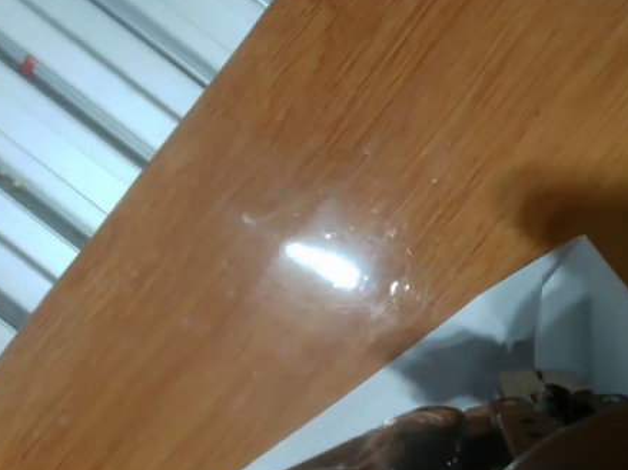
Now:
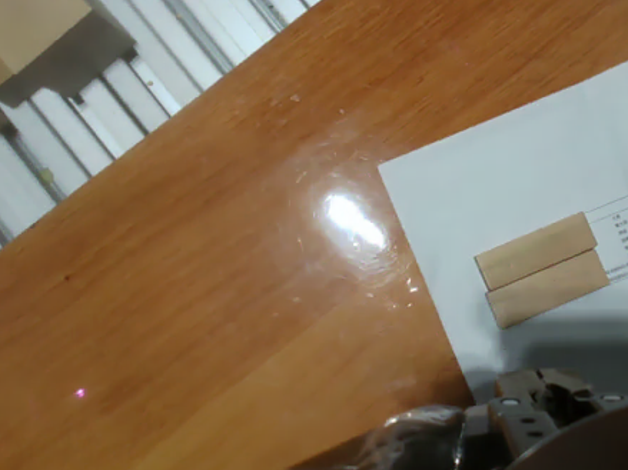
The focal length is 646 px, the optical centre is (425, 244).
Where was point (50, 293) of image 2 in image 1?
out of view
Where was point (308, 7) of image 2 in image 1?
[52, 282]
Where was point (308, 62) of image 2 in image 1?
[71, 364]
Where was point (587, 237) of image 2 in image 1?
out of view
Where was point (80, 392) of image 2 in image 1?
out of view
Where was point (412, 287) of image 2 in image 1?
out of view
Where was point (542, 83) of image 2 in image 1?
[424, 308]
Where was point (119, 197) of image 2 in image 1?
out of view
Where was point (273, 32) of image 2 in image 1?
[12, 330]
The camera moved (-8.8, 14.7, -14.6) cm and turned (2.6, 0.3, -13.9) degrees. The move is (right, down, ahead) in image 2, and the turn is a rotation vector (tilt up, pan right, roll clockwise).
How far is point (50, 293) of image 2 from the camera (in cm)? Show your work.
In image 1: out of view, so can't triangulate
Estimated depth ≈ 41.8 cm
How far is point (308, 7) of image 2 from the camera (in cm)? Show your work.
In image 1: (52, 282)
Lens distortion: small
With the camera's turn undone = (52, 282) rotated by (-2.6, -0.3, 13.9) degrees = (46, 220)
Parallax in x = 46 - 308 = -262 px
Pixels from centre = 46 - 425 = -379 px
Depth = (focal length · move right - pixels from centre · move ahead) / parallax = (646 · (-8.8) - (-379) · (-14.6)) / (-262) = (-5684.8 - 5533.4) / (-262) = -11218.2 / (-262) = 42.8 cm
